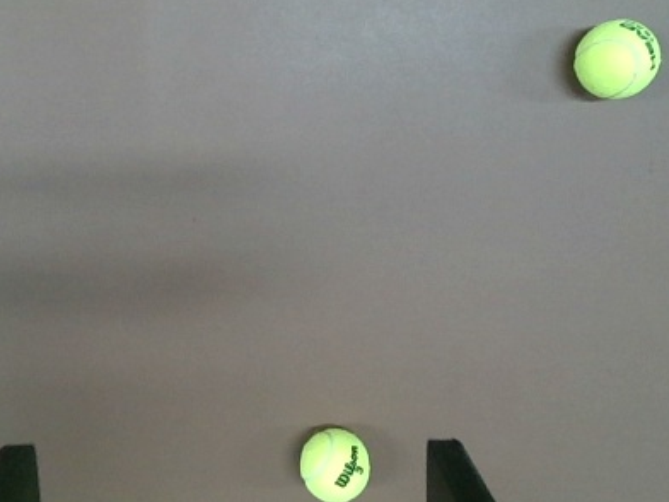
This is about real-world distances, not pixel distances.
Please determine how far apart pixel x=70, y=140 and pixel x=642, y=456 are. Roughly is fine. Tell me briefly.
Best guess: 650 mm.
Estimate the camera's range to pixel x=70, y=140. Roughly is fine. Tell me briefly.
Around 588 mm.
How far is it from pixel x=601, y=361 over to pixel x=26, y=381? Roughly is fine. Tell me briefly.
Best guess: 574 mm.
